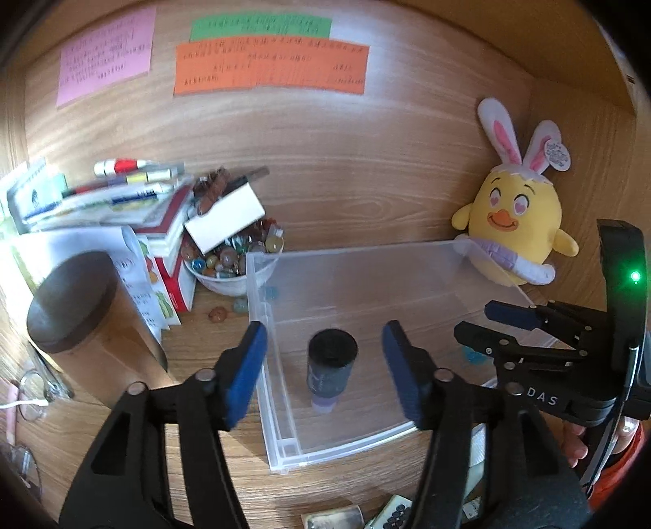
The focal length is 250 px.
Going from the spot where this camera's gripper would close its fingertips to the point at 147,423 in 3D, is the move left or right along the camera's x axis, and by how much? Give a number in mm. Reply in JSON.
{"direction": "left", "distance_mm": 54}

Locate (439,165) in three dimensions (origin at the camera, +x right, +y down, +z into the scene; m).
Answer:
(0.164, -0.142, 0.316)

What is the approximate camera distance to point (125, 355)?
101 millimetres

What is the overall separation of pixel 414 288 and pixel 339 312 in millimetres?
97

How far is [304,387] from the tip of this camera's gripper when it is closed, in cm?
9.4

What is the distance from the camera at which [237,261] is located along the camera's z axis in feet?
0.728

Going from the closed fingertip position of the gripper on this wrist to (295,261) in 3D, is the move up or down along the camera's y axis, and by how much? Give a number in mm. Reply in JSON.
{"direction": "up", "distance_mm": 37}

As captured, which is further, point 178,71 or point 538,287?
point 538,287

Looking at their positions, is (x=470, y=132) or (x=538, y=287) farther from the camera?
(x=538, y=287)

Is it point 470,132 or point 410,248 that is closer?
point 410,248

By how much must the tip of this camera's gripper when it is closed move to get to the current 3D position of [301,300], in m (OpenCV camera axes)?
(-0.024, 0.002, 0.116)

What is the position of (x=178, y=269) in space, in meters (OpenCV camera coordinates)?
(-0.141, 0.006, 0.210)

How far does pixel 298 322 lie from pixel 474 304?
0.211 metres

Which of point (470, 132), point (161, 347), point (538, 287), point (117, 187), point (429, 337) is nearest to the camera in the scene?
point (117, 187)

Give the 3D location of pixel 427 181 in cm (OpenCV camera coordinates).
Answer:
(14.7, -11.8, 32.9)

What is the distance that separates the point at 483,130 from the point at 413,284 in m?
0.269

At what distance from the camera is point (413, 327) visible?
0.825 ft

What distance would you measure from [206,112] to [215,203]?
109 mm

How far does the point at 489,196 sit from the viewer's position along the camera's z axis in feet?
0.966

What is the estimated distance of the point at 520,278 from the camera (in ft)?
0.809

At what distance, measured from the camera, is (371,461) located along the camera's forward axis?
0.143 metres

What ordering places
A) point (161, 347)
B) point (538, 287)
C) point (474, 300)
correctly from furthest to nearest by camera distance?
point (538, 287)
point (474, 300)
point (161, 347)

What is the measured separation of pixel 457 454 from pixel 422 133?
0.337 meters

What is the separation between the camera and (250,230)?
0.253 metres

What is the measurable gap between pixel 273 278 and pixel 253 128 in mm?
161

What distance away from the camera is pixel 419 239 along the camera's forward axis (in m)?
0.390

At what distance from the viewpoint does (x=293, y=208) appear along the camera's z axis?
30.4 centimetres
